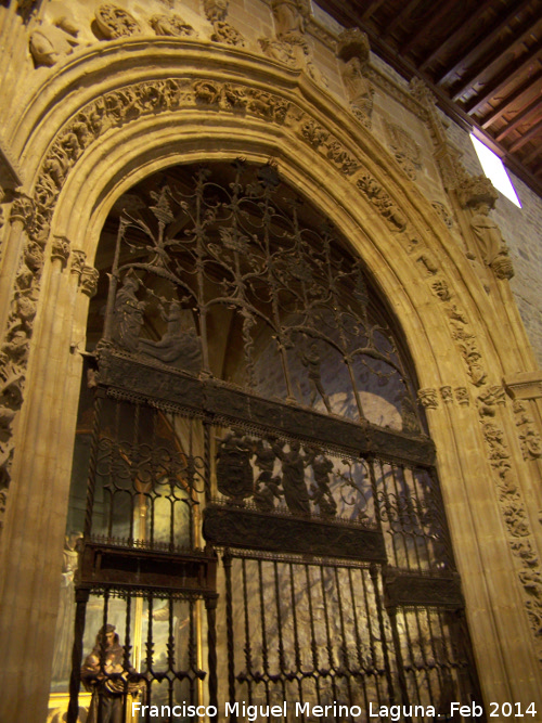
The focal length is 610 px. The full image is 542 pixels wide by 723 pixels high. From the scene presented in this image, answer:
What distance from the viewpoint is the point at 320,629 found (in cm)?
704

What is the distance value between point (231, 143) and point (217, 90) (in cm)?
50

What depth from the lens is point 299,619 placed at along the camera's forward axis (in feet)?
23.5

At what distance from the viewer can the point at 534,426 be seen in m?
5.74

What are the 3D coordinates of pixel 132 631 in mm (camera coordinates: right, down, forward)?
(-2097, 4096, 9188)

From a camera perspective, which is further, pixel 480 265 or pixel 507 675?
pixel 480 265

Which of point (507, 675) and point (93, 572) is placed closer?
point (93, 572)

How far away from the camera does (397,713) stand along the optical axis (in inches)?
164

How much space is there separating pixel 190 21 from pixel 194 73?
68 centimetres

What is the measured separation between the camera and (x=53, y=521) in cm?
319

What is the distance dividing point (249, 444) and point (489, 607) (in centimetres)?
242

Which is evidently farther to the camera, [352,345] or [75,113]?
[352,345]

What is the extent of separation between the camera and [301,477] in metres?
4.85

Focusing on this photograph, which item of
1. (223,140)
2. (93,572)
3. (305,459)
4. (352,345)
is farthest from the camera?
(352,345)

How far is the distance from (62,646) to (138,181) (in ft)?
22.7

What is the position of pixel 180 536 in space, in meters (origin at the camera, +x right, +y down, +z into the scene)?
(-1.44, 2.78, 9.63)

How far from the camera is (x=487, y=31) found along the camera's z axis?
9086 mm

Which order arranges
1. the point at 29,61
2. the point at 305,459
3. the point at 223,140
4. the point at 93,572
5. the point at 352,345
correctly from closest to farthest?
the point at 93,572, the point at 29,61, the point at 305,459, the point at 223,140, the point at 352,345

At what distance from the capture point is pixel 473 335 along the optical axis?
20.8 feet

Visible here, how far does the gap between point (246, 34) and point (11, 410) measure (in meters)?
5.16

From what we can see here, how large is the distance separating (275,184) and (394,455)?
10.1ft

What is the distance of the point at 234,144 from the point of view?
6125 mm

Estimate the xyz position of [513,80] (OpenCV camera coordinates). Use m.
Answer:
(3.95, -4.58, 9.88)
